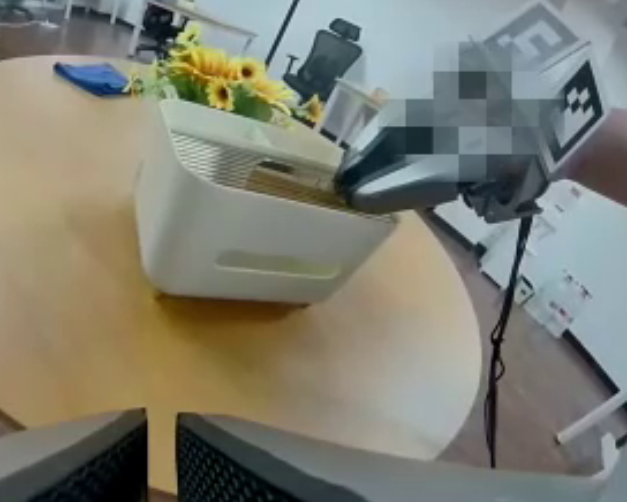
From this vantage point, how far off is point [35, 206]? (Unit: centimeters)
Approximately 25.2 cm.

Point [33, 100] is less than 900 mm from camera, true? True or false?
True.

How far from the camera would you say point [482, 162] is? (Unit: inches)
Approximately 9.5 in.

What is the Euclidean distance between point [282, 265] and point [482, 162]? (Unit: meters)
Approximately 0.160 m.

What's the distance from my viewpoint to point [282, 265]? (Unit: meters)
Approximately 0.278 m.

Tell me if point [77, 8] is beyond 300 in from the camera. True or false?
False.

